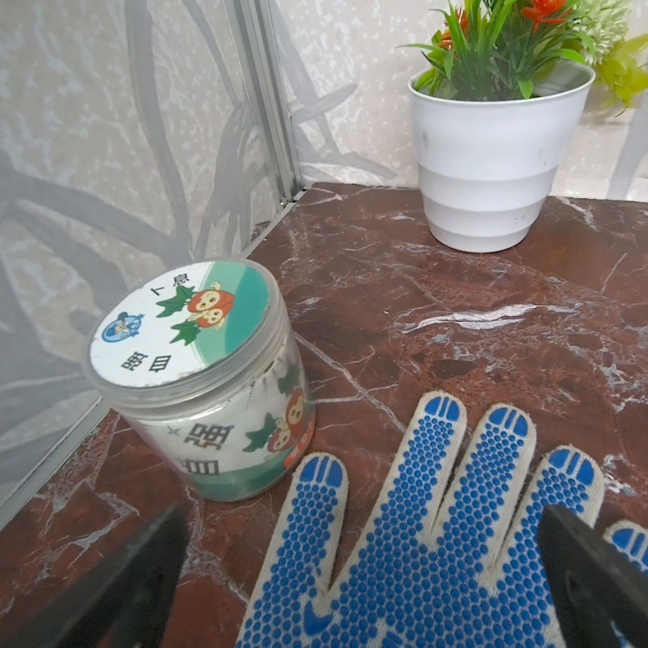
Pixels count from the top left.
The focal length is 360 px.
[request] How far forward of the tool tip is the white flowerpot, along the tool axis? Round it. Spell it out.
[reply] Twenty centimetres.
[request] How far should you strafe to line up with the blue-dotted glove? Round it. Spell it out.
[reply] Right: three centimetres.
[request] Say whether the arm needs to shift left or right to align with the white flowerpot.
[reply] Right.
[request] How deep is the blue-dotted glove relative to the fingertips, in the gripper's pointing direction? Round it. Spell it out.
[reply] Three centimetres.
